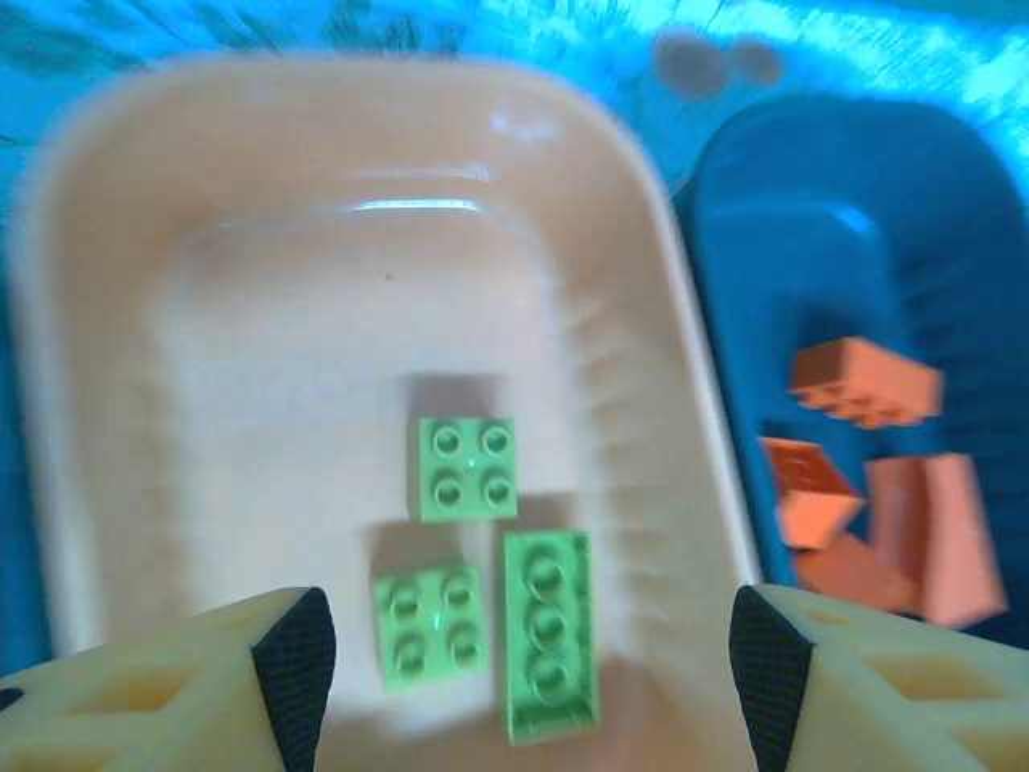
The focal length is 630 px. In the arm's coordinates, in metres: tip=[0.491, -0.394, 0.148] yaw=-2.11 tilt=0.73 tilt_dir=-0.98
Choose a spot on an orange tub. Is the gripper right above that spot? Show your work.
Orange tub: pixel (65, 354)
Where the gripper would land: (397, 561)
Error right in the image ≈ -0.082 m
Error up in the image ≈ 0.049 m
Image right, in the arm's axes = (cos(yaw), sin(yaw)) = (cos(-2.11), sin(-2.11)) = (-0.513, -0.858)
Image up, in the arm's axes = (-sin(yaw), cos(yaw)) = (0.858, -0.513)
Move = error right * image right + error up * image up = -0.082 * (-0.513, -0.858) + 0.049 * (0.858, -0.513) = (0.084, 0.045) m
New position = tip + move = (0.491, -0.394) + (0.084, 0.045) = (0.575, -0.349) m
Distance to move = sqrt(0.084^2 + 0.045^2) = 0.095 m
Lined up (within 0.02 m)? 0.095 >= 0.02, so no
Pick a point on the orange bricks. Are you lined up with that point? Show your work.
Orange bricks: pixel (864, 381)
Where the gripper would land: (397, 561)
Error right in the image ≈ 0.176 m
Error up in the image ≈ 0.063 m
Image right, in the arm's axes = (cos(yaw), sin(yaw)) = (cos(-2.11), sin(-2.11)) = (-0.513, -0.858)
Image up, in the arm's axes = (-sin(yaw), cos(yaw)) = (0.858, -0.513)
Move = error right * image right + error up * image up = 0.176 * (-0.513, -0.858) + 0.063 * (0.858, -0.513) = (-0.036, -0.183) m
New position = tip + move = (0.491, -0.394) + (-0.036, -0.183) = (0.455, -0.577) m
Distance to move = sqrt((-0.036)^2 + (-0.183)^2) = 0.187 m
Lined up (within 0.02 m)? 0.187 >= 0.02, so no
